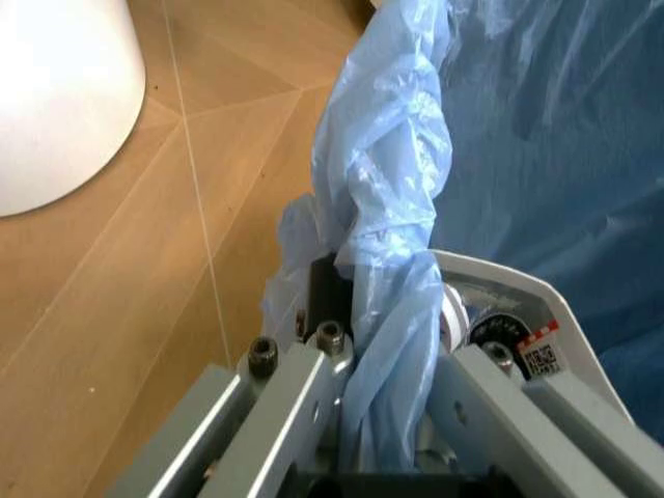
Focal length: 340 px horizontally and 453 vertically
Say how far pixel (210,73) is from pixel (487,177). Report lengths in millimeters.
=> 507 millimeters
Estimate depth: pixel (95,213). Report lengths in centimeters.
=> 45.7 centimeters
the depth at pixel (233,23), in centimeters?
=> 61.9 centimeters
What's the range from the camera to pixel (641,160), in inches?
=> 6.6 inches
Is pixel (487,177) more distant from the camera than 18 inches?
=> no
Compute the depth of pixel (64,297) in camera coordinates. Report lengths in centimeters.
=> 41.4 centimeters
